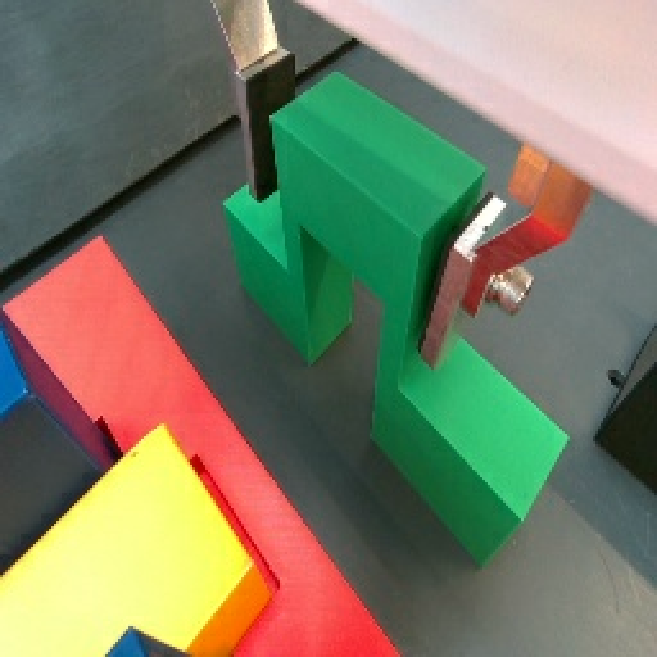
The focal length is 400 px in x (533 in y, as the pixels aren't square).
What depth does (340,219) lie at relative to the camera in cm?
12.5

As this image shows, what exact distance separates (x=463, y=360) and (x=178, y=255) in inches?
6.85

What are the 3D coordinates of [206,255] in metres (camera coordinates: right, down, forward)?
(-0.069, -0.034, 0.242)

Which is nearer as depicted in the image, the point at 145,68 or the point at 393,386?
the point at 393,386

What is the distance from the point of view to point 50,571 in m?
0.085

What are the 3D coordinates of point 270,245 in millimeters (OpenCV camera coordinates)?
(-22, -29, 180)

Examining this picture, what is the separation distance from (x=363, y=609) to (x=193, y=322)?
0.498 ft

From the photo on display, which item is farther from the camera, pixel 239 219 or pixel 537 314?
pixel 537 314

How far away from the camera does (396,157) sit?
0.116 meters

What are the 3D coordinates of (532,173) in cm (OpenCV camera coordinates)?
(5.0, -2.8, 9.5)

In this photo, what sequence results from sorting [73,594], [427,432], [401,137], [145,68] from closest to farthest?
1. [73,594]
2. [401,137]
3. [427,432]
4. [145,68]

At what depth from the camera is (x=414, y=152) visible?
0.116m

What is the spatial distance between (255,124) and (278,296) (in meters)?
0.061

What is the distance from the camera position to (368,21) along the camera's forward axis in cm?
7.3

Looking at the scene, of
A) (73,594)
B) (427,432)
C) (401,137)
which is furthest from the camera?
(427,432)

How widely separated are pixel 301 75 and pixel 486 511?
0.967 ft

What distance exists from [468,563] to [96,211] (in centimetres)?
26.7

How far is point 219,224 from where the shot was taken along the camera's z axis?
10.02 inches

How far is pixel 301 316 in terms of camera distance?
7.24 inches

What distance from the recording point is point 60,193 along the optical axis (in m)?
0.244

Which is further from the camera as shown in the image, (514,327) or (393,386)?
(514,327)

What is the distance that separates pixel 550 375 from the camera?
0.639 ft

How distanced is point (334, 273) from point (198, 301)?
0.088 metres
